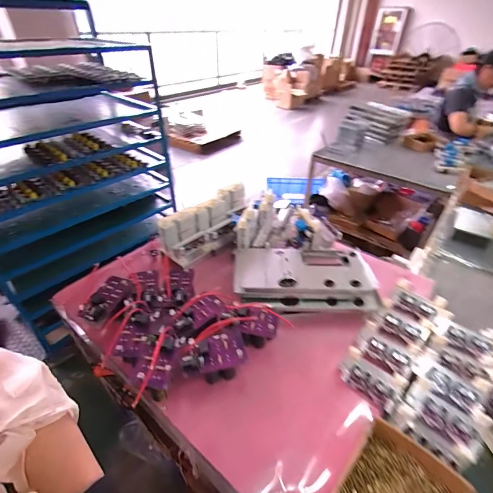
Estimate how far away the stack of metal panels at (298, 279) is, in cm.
82.1
